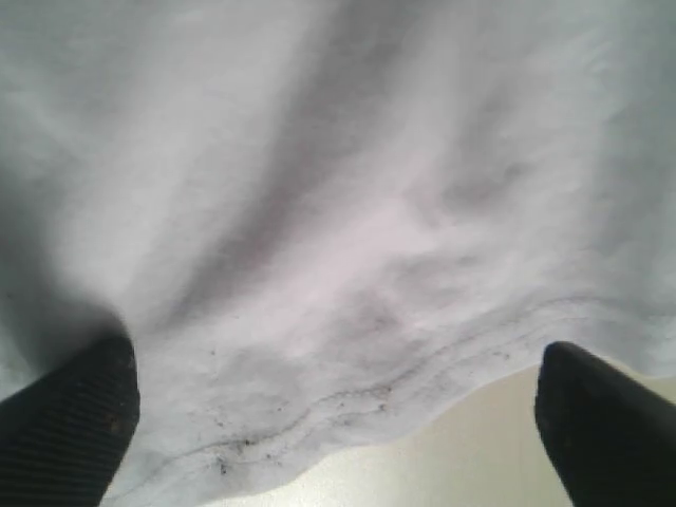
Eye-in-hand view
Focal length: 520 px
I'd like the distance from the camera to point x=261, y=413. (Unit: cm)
13.8

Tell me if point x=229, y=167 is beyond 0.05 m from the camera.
yes

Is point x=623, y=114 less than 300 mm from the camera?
yes

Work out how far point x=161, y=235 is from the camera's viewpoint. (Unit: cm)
11.0

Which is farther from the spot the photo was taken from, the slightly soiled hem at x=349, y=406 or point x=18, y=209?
slightly soiled hem at x=349, y=406

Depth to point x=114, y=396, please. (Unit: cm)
11.0

